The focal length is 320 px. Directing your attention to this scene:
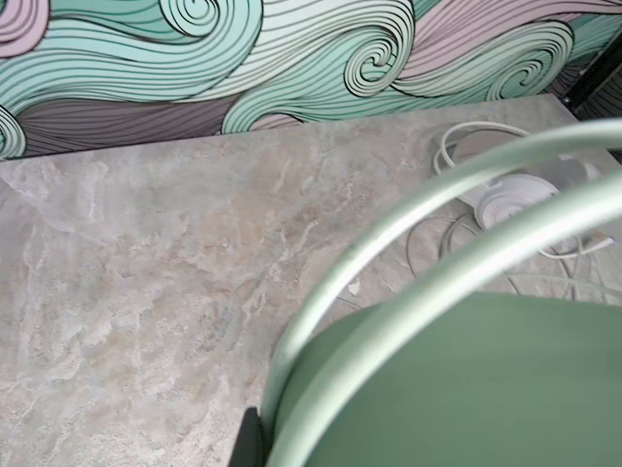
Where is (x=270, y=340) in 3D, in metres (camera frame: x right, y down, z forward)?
(-0.054, 0.127, 0.397)

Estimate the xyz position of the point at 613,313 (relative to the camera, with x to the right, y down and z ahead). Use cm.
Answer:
(6.9, 1.8, 8.5)

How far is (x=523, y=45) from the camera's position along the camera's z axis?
65.5cm

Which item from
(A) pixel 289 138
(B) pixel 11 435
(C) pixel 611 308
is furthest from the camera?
(A) pixel 289 138

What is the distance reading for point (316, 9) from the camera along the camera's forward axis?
0.48 metres

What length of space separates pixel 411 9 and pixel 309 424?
0.61m

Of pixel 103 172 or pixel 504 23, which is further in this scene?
pixel 504 23

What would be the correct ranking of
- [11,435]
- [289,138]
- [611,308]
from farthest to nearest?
[289,138] > [11,435] > [611,308]

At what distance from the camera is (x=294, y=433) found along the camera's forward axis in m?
0.07

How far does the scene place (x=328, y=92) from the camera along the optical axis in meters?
0.60

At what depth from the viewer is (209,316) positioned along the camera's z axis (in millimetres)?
397

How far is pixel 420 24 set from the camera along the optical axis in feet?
1.83

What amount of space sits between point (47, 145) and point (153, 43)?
25.8 centimetres

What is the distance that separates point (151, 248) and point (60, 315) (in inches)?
5.37

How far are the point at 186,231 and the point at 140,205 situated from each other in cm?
8.6

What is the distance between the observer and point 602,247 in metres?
0.56

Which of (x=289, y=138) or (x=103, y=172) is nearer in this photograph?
(x=103, y=172)

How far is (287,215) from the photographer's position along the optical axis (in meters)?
0.49

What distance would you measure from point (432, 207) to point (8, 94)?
61.3 cm

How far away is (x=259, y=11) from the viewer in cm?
45.6

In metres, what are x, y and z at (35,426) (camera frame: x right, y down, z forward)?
(-0.302, 0.198, 0.304)

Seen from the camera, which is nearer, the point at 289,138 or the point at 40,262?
the point at 40,262

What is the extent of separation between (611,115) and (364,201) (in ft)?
1.90
